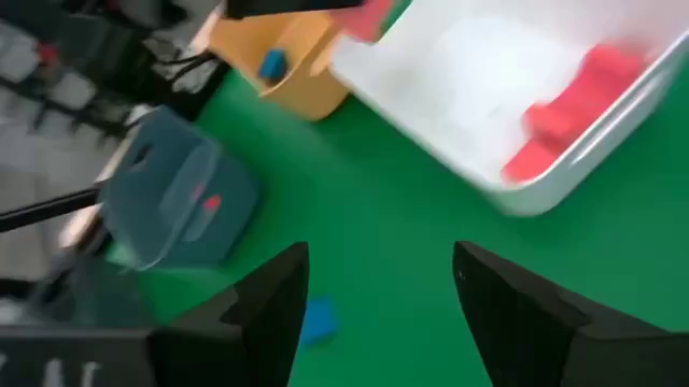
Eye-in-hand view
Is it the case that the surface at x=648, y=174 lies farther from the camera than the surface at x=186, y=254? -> No.
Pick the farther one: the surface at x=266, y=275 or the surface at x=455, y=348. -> The surface at x=455, y=348.
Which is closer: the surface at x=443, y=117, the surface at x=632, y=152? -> The surface at x=632, y=152.
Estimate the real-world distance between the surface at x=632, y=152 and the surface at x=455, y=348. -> 0.169 meters.
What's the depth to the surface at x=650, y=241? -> 0.197 meters.
